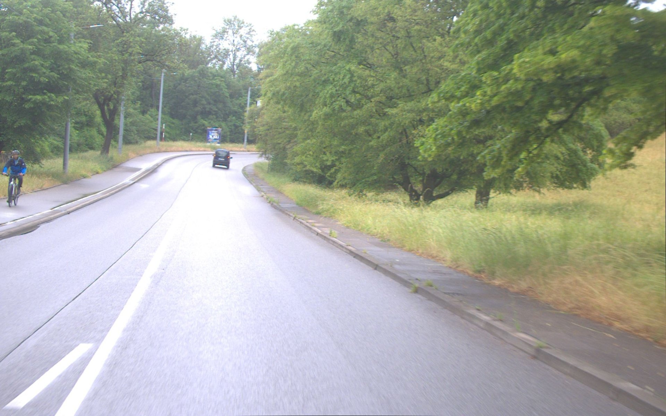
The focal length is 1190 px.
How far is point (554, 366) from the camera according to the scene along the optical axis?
33.0ft

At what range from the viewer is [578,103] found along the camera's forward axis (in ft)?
59.9

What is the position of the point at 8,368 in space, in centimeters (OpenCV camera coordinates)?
(-258, 131, 952)

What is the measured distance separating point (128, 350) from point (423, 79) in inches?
1411

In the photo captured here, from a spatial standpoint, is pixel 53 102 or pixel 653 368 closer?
pixel 653 368

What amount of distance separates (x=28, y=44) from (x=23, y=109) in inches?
130

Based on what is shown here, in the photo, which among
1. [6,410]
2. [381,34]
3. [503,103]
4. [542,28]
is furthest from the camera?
[381,34]

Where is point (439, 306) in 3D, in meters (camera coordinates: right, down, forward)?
(1.35, 1.27, 14.77)

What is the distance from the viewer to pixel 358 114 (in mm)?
45821

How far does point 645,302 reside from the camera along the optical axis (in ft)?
37.6

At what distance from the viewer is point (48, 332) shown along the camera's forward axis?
39.2 ft

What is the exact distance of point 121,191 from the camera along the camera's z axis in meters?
56.8

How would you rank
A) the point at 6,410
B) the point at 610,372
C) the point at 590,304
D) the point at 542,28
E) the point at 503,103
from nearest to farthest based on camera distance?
the point at 6,410 < the point at 610,372 < the point at 590,304 < the point at 503,103 < the point at 542,28

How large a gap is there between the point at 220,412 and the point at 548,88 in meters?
9.31

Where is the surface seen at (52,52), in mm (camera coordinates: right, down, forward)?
(-14369, -7748, 61300)

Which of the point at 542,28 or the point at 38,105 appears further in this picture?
the point at 38,105

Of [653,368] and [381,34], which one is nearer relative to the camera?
[653,368]

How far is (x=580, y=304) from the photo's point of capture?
13.9 meters

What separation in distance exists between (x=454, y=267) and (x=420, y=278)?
3.04 metres

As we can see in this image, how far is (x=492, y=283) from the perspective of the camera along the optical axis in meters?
17.7

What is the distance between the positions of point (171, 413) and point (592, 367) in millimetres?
3451

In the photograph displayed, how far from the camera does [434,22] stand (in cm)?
4276

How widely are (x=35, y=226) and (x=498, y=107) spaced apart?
710 inches
